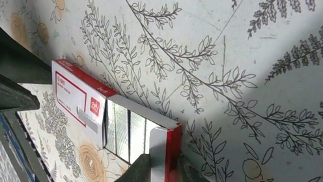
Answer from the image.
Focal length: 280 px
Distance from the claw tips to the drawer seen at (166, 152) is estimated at 0.007 m.
